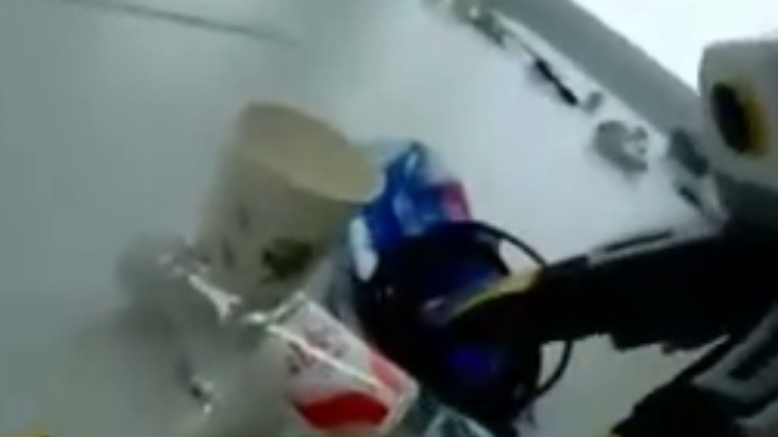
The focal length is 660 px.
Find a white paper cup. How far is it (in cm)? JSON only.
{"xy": [292, 184], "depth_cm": 23.8}
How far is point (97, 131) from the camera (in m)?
0.329
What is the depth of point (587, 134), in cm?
116.5
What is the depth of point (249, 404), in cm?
20.1
